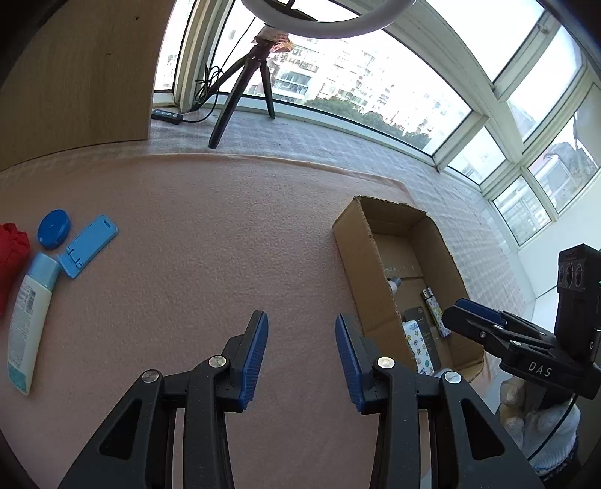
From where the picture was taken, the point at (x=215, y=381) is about 6.5 centimeters away.
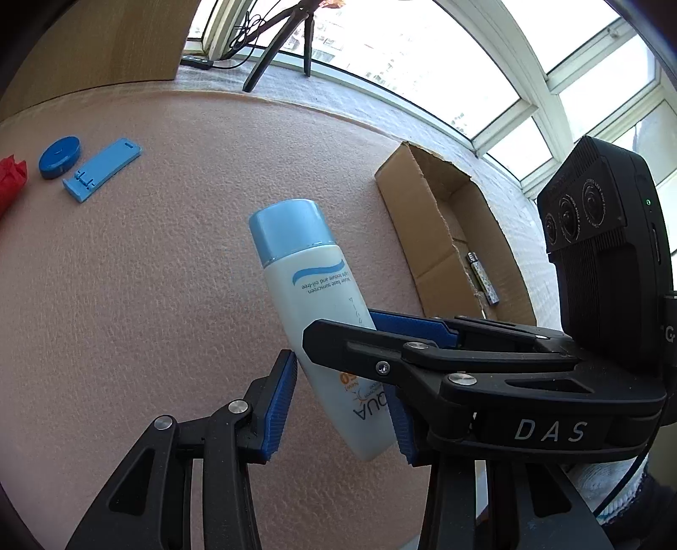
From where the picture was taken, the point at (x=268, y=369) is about 16.0 centimeters away.
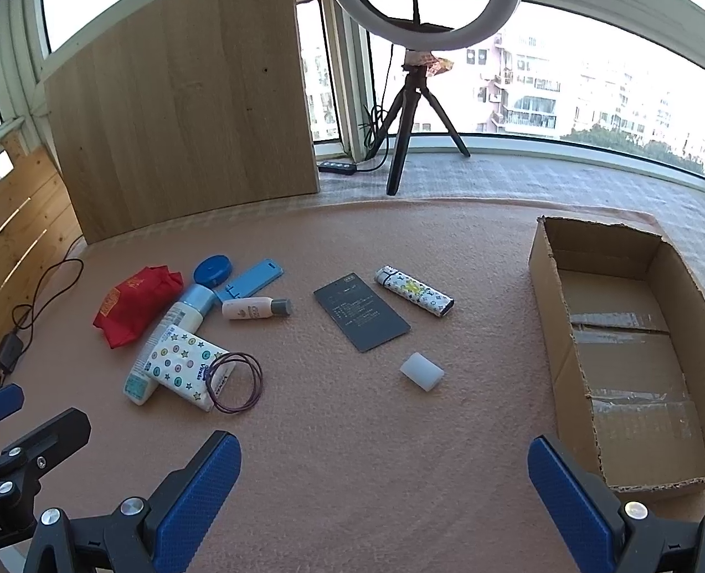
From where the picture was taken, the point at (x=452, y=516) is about 18.1 centimeters away.
